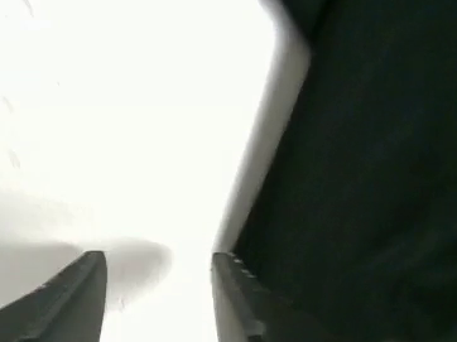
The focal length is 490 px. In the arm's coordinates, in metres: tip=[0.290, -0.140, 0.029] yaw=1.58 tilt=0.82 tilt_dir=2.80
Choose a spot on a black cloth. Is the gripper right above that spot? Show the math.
Black cloth: at (418, 213)
Where the gripper would land: (137, 250)
Offset right in the image ≈ 0.109 m
Offset up in the image ≈ 0.009 m
Image right, in the arm's axes = (cos(yaw), sin(yaw)) = (cos(1.58), sin(1.58)) = (-0.009, 1.000)
Image up, in the arm's axes = (-sin(yaw), cos(yaw)) = (-1.000, -0.009)
Move = offset right × image right + offset up × image up = 0.109 × (-0.009, 1.000) + 0.009 × (-1.000, -0.009) = (-0.010, 0.109) m
Goal = tip + move = (0.290, -0.140) + (-0.010, 0.109) = (0.280, -0.031) m
Length of the move = √((-0.010)² + 0.109²) = 0.109 m
Lined up (within 0.02 m)? 0.109 ≥ 0.02, so no
